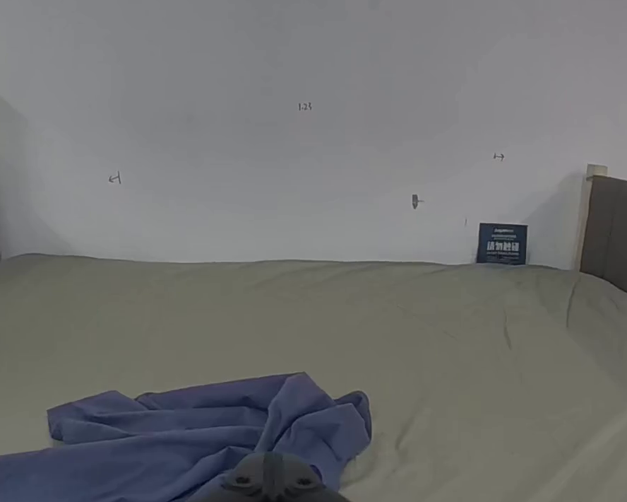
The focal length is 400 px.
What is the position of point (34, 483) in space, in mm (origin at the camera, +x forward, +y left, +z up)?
(304, 290, -242)

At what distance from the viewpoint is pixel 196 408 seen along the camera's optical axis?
45.7 cm

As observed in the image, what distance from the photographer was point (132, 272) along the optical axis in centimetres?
107.2

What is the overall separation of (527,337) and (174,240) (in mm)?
1065

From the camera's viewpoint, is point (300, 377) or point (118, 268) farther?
point (118, 268)

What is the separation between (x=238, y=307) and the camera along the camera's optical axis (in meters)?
0.838

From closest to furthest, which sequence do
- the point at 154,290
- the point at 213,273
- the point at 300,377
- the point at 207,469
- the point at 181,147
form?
the point at 207,469 → the point at 300,377 → the point at 154,290 → the point at 213,273 → the point at 181,147

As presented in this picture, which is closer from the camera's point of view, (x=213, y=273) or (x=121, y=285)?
(x=121, y=285)

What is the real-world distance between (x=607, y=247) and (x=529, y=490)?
3.012ft

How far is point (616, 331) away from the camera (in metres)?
0.679

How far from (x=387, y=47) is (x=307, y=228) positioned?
1.992ft

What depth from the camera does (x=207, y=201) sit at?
123.5 centimetres

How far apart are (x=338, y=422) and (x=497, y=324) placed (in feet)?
1.637

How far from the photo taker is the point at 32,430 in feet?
1.338

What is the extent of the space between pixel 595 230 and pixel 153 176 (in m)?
1.401

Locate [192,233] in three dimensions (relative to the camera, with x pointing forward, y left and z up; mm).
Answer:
(1263, 391, 59)

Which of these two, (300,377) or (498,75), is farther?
(498,75)

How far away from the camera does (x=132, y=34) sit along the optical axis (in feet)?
3.615

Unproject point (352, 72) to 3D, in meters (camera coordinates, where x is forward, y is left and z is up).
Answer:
(1.125, -0.123, 0.530)

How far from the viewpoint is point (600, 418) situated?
45.1 cm

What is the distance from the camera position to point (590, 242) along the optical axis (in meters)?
1.068

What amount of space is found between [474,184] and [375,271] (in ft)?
1.449

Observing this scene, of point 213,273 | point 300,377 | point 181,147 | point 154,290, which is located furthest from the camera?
point 181,147
